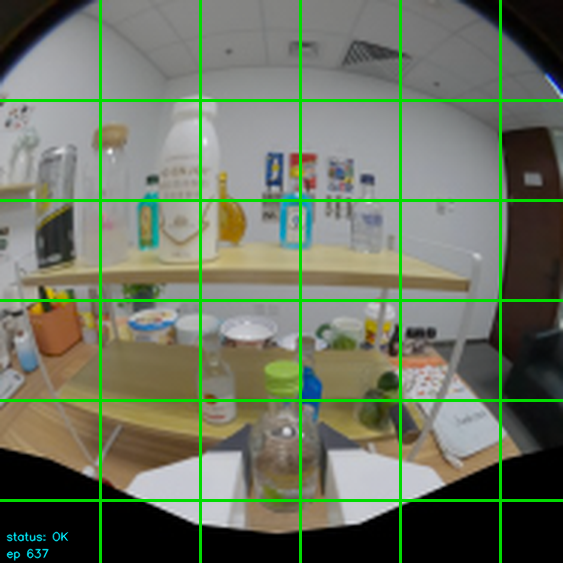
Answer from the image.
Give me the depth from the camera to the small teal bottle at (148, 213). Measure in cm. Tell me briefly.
Estimated at 28.7 centimetres.
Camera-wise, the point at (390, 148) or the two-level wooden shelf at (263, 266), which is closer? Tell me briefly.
The two-level wooden shelf at (263, 266) is nearer.
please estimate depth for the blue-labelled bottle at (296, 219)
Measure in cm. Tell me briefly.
It's about 28.5 centimetres away.
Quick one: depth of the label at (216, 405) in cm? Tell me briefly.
22.4 centimetres.
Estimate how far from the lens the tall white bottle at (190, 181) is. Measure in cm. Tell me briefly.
Somewhere near 17.6 centimetres.
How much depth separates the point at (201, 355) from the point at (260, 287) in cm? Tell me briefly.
Estimated 169.9 centimetres.
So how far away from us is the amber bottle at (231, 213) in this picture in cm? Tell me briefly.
I'd estimate 29.7 centimetres.
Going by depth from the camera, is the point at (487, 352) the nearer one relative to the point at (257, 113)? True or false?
False.
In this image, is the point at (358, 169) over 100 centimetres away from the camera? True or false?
True.
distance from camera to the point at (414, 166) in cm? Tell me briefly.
Its depth is about 184.6 centimetres.
